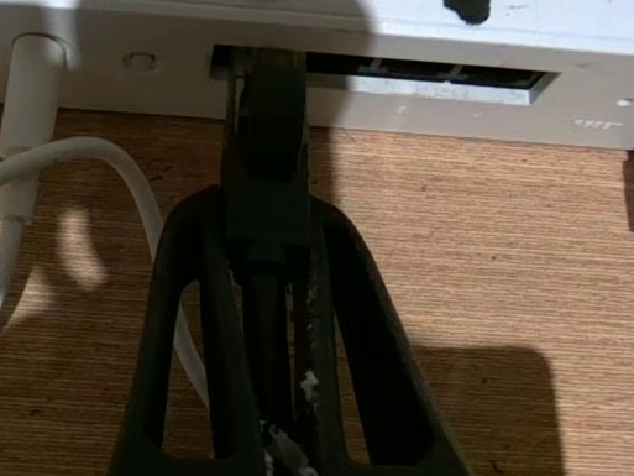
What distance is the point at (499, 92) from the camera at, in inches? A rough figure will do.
5 inches
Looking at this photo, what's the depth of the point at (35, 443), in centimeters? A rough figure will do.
12 centimeters
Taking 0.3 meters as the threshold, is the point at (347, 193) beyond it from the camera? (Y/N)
N
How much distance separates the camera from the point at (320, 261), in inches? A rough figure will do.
4 inches
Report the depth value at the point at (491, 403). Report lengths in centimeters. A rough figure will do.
14 centimeters
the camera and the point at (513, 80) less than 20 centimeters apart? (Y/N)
Y
